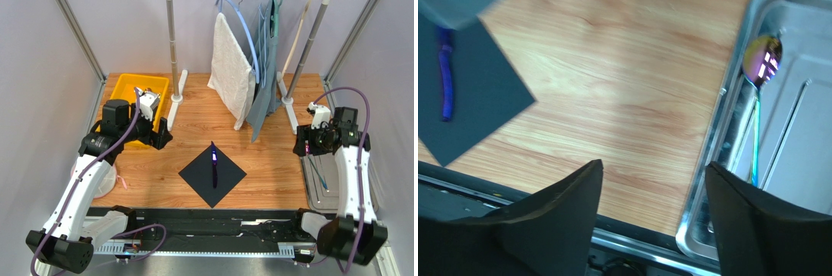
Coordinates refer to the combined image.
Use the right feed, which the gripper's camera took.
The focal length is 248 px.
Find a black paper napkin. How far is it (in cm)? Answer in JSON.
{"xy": [474, 109], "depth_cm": 34.1}
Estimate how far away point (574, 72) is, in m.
0.307
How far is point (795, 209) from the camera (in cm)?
7.4
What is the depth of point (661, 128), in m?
0.309
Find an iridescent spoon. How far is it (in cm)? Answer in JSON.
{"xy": [762, 59], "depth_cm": 25.6}
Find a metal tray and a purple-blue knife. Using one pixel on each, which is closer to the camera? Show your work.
Metal tray: pixel (825, 115), depth ≈ 27.6 cm
Purple-blue knife: pixel (446, 86), depth ≈ 33.6 cm
Comparison: 27.6 < 33.6
Answer: metal tray
